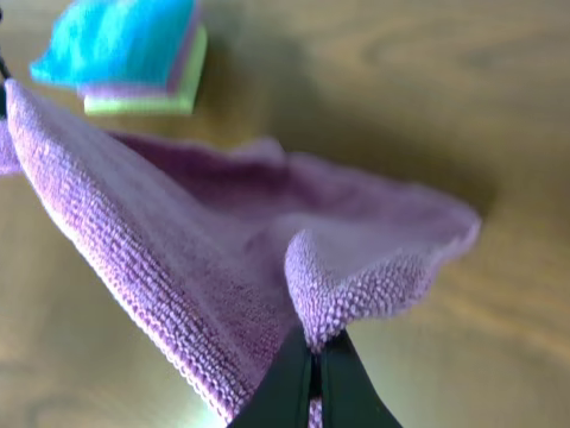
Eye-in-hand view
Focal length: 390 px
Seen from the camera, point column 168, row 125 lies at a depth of 0.470 m.
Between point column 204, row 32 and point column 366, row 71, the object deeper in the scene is point column 204, row 32.
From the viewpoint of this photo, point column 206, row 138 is 0.442 m away.
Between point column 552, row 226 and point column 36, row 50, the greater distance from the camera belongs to point column 36, row 50.
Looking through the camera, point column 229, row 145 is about 0.426 m away.
